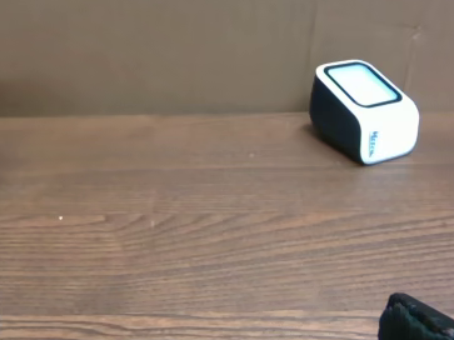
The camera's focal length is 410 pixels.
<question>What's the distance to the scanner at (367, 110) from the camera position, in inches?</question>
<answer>around 18.2 in</answer>
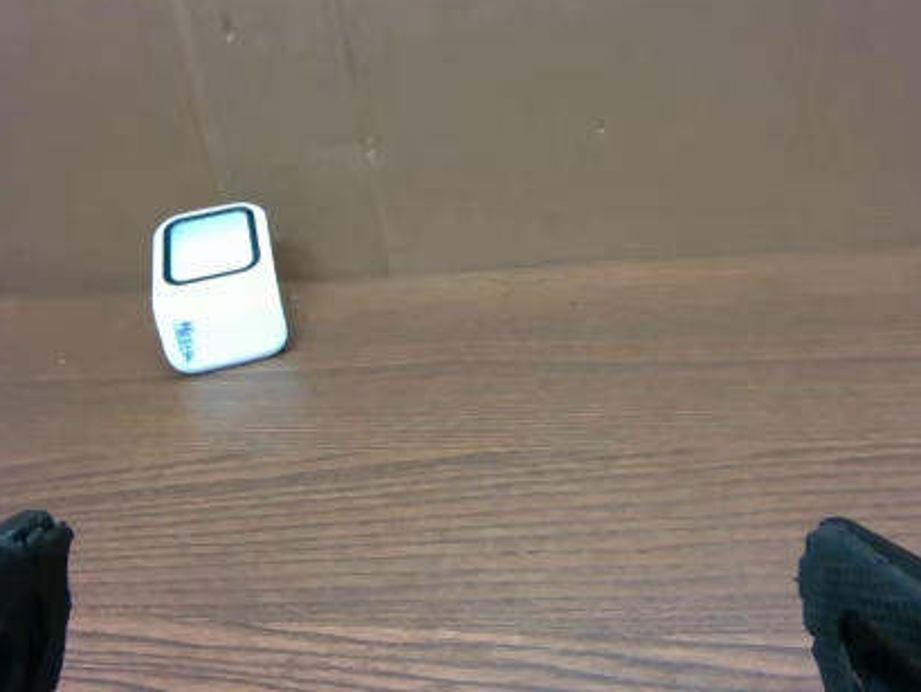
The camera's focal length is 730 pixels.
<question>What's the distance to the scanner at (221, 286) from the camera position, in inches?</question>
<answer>around 20.8 in</answer>
